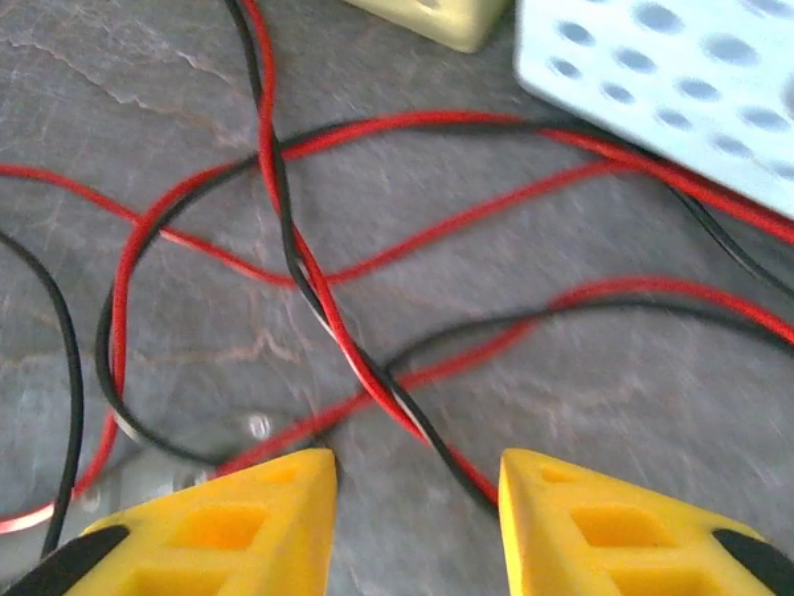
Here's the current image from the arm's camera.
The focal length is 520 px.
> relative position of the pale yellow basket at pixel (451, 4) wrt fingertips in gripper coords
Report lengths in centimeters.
Right by 0.9 cm / up by 7.8 cm / forward by 8.8 cm.
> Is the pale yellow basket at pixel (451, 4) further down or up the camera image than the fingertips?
Up.
